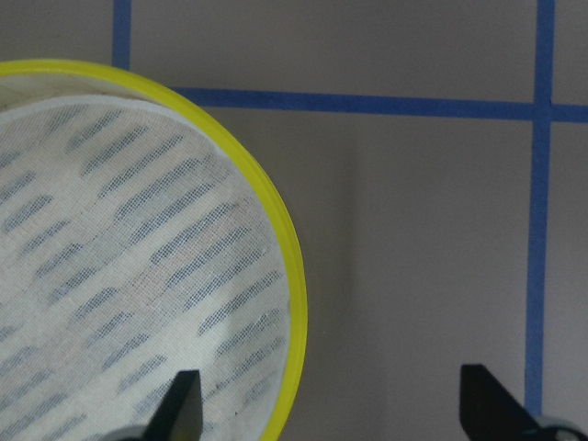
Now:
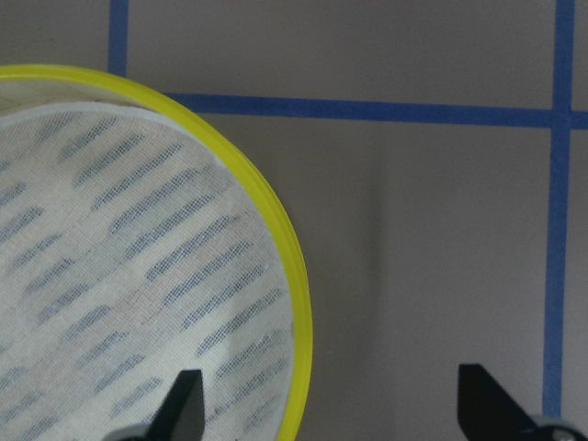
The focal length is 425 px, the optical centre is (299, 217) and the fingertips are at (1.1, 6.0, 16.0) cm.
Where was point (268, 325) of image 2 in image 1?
[266, 304]
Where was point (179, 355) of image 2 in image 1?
[182, 333]
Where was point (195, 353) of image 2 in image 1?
[197, 331]
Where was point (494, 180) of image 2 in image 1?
[479, 170]
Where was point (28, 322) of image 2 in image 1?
[38, 303]
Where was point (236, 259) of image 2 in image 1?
[235, 243]
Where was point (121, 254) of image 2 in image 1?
[127, 239]
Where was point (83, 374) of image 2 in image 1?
[91, 352]
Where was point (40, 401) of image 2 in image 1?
[51, 378]
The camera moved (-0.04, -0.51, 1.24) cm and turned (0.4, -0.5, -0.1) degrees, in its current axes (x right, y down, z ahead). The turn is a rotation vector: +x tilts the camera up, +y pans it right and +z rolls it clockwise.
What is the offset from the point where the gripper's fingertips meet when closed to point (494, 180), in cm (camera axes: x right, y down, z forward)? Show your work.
Same point in image 1: (479, 170)
Lens distortion: small
Without the rotation = (479, 170) rotated by (-0.4, 0.5, 0.1) degrees = (483, 173)
Parallax in x = 483 − 494 = -11 px
Pixels from centre = 483 − 299 = 184 px
Depth = (focal length × move right − pixels from centre × move ahead) / parallax = (425 × (-0.04) − 184 × 1.24) / (-11) = (-17 − 228.16) / (-11) = -245.16 / (-11) = 22.3 cm
Right of the camera = (x − centre x) × depth / focal length = (494 − 299) × 22.3 / 425 = 10.2 cm
Down from the camera = (y − centre y) × depth / focal length = (180 − 217) × 22.3 / 425 = -1.9 cm
From the fingertips = (right, down, depth) − fingertips = (10.2, -1.9, 22.3) − (1.1, 6.0, 16.0) = (9.1, -7.9, 6.3) cm
Would closing now pinch that exact spot? no
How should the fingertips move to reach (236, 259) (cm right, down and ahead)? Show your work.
Same point in image 1: (235, 243)
Lens distortion: small
Without the rotation = (235, 243) rotated by (-0.4, 0.5, 0.1) degrees = (239, 246)
Parallax in y = 246 − 259 = -13 px
Pixels from centre = 246 − 217 = 29 px
Depth = (focal length × move down − pixels from centre × move ahead) / parallax = (425 × (-0.51) − 29 × 1.24) / (-13) = (-216.75 − 35.96) / (-13) = -252.71 / (-13) = 19.4 cm
Right of the camera = (x − centre x) × depth / focal length = (236 − 299) × 19.4 / 425 = -2.9 cm
Down from the camera = (y − centre y) × depth / focal length = (259 − 217) × 19.4 / 425 = 1.9 cm
From the fingertips = (right, down, depth) − fingertips = (-2.9, 1.9, 19.4) − (1.1, 6.0, 16.0) = (-4.0, -4.1, 3.4) cm
Would closing now pinch that exact spot? no
